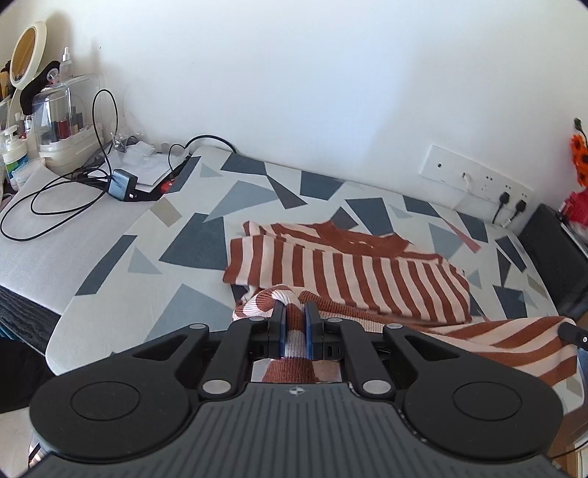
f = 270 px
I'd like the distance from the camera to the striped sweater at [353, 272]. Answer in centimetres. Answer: Approximately 39.7 centimetres.
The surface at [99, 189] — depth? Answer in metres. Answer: Roughly 0.484 metres from the viewpoint.
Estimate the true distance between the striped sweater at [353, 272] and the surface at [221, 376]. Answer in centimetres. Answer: About 34.9 centimetres.
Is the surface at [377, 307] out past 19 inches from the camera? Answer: Nope
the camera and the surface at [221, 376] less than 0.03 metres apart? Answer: Nope
